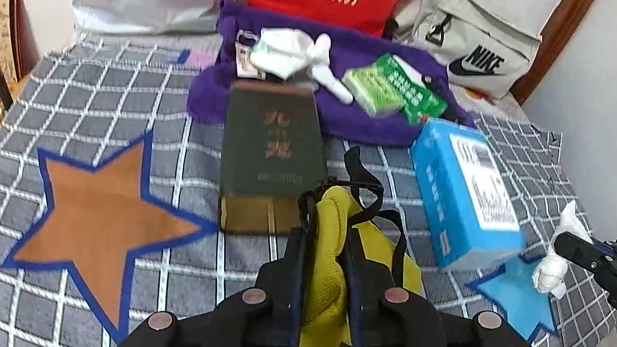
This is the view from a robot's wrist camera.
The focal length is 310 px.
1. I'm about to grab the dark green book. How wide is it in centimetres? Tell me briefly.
About 7.6 cm, judging by the image.
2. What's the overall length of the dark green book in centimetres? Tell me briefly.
around 13.0 cm
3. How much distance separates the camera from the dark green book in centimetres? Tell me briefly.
21.8 cm or so.
